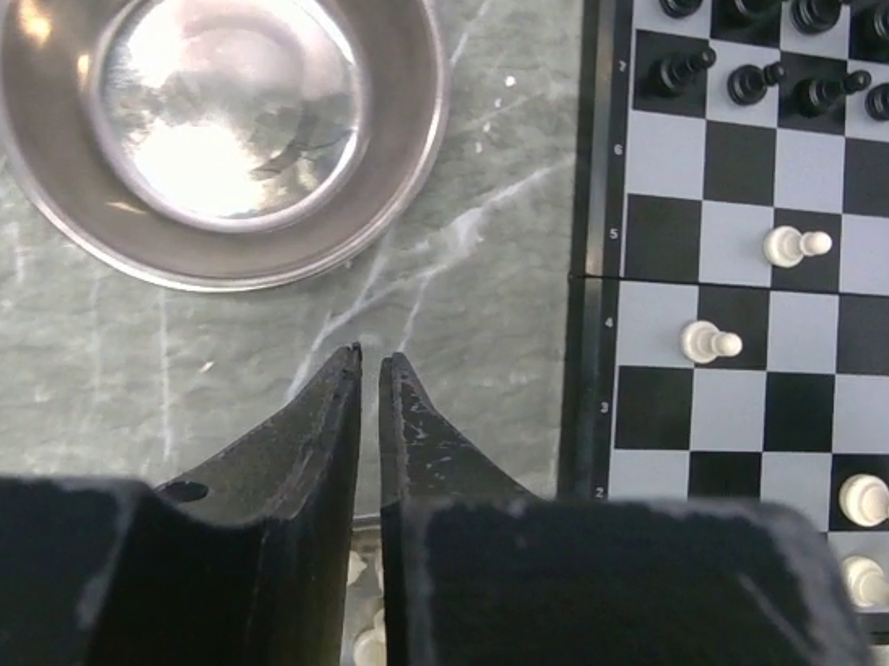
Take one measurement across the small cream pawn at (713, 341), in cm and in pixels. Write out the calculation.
Physical size ~ 2.2 cm
Edges: (681, 341), (740, 341)
Apparent size = 740 - 681 = 59 px
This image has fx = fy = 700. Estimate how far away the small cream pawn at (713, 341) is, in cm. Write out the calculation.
Distance = focal length * physical size / apparent size = 700 * 2.2 / 59 = 26.1 cm
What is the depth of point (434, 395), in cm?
26.5
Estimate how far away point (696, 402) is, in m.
0.268
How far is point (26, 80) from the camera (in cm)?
21.5
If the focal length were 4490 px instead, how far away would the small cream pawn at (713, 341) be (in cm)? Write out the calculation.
Distance = focal length * physical size / apparent size = 4490 * 2.2 / 59 = 167.4 cm
